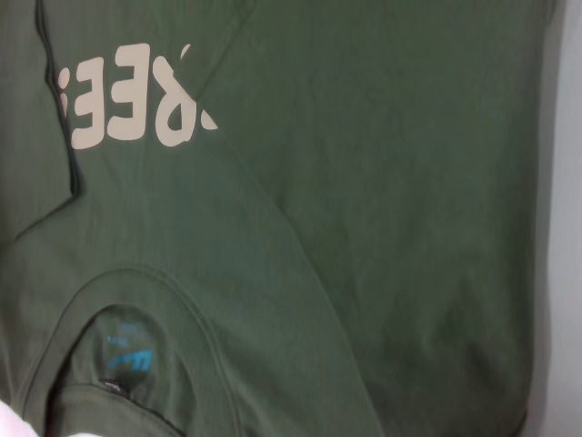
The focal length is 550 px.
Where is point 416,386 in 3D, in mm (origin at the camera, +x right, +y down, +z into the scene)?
(43, 59, 198)

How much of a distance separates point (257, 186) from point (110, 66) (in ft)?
0.46

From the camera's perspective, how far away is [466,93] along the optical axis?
7.49 inches

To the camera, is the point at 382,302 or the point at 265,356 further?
the point at 265,356

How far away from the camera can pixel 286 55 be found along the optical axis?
24.2 cm

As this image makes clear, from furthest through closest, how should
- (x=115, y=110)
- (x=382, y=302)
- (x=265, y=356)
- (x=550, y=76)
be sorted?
(x=115, y=110) → (x=265, y=356) → (x=382, y=302) → (x=550, y=76)

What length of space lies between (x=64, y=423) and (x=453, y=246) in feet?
0.90

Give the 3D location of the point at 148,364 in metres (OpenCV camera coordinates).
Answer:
(-0.078, 0.076, 0.293)

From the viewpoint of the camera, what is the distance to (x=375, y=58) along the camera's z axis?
0.701 ft

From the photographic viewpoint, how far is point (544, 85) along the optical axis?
0.18 metres

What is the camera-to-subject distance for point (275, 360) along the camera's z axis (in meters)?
0.24

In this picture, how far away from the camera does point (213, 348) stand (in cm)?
26.3

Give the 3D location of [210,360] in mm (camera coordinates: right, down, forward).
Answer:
(-41, 67, 264)

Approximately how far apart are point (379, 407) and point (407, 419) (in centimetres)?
1.2

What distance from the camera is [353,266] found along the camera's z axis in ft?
0.71

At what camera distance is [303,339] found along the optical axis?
0.754ft

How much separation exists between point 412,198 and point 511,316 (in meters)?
0.05

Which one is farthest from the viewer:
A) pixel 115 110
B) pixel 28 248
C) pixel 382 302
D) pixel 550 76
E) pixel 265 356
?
pixel 28 248

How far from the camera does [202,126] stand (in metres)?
0.28

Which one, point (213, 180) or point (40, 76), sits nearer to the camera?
point (213, 180)

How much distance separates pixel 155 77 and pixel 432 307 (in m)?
0.20

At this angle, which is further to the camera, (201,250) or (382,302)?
(201,250)
